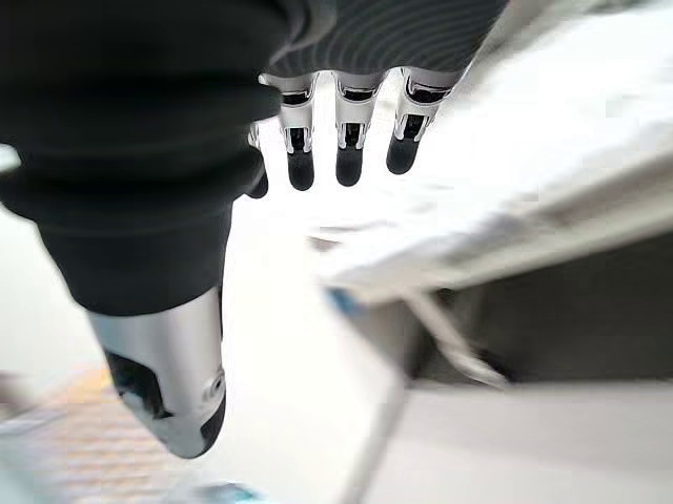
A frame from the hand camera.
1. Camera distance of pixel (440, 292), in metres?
From the viewpoint of this photo, pixel (440, 292) is 1.152 m away.
